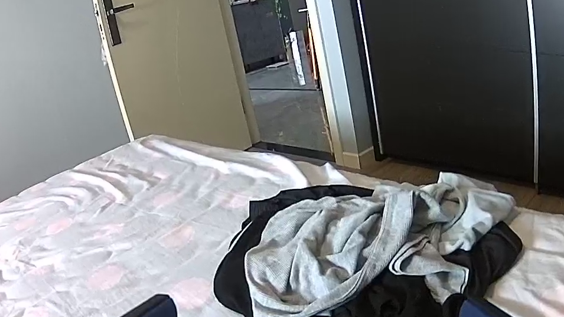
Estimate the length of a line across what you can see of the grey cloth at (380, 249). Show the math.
Real size ≈ 31.5 cm
Edge pixels: (246, 275), (490, 228)
Apparent size = √((490 − 246)² + (275 − 228)²) = 248 px
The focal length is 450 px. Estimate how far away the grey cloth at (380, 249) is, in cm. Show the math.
Distance = focal length × real size / apparent size = 450 × 31.5 / 248 = 57.2 cm
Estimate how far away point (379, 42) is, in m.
1.764
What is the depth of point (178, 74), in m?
2.149
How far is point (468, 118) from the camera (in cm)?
161.5
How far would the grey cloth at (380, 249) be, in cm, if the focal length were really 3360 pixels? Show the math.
Distance = focal length × real size / apparent size = 3360 × 31.5 / 248 = 426.8 cm
